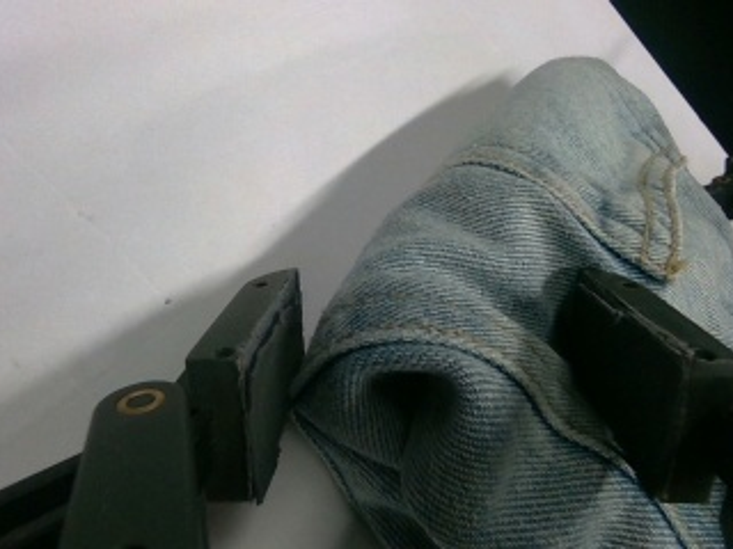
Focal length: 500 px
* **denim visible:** yes
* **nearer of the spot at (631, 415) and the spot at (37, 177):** the spot at (631, 415)
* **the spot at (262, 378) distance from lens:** 0.07 metres
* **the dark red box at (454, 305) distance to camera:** not in the image
